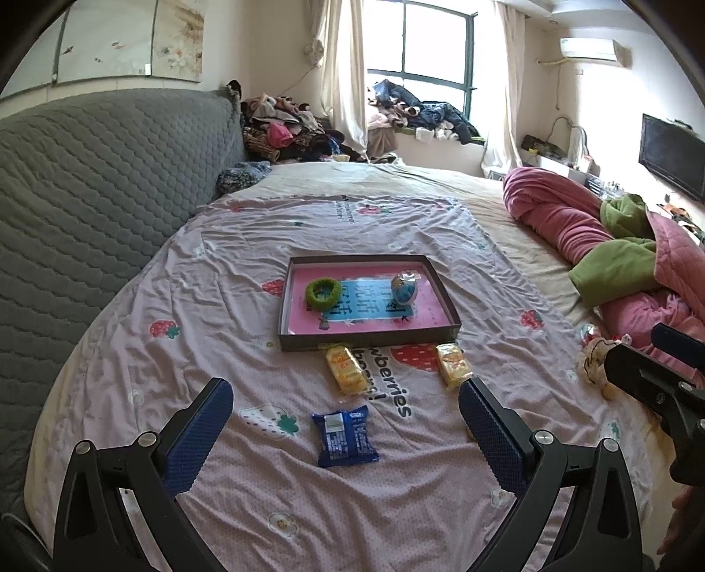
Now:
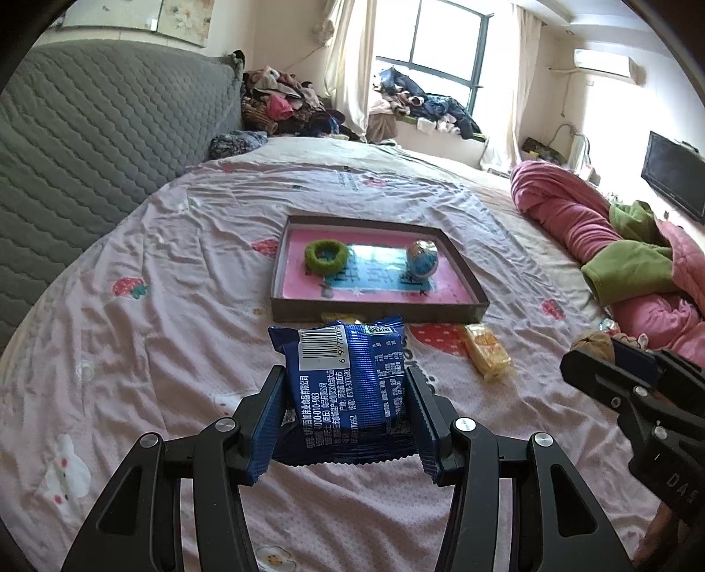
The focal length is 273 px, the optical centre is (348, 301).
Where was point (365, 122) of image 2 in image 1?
[364, 138]
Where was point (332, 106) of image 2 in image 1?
[330, 126]
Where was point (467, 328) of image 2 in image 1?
[438, 348]
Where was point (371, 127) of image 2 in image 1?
[371, 143]
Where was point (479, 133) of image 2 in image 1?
[477, 136]
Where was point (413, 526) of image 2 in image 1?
[377, 500]
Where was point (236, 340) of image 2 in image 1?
[255, 369]
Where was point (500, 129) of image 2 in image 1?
[497, 130]
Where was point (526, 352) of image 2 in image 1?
[496, 364]
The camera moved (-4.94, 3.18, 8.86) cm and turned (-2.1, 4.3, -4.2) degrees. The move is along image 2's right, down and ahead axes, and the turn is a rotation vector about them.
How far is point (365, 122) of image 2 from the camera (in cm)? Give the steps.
Match in image 1: (364, 138)
Lens distortion: too large to triangulate
Depth by eye ≈ 209.6 cm
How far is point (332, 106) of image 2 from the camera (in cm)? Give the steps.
Match in image 1: (330, 126)
Lens distortion: too large to triangulate
Depth by eye ≈ 199.4 cm
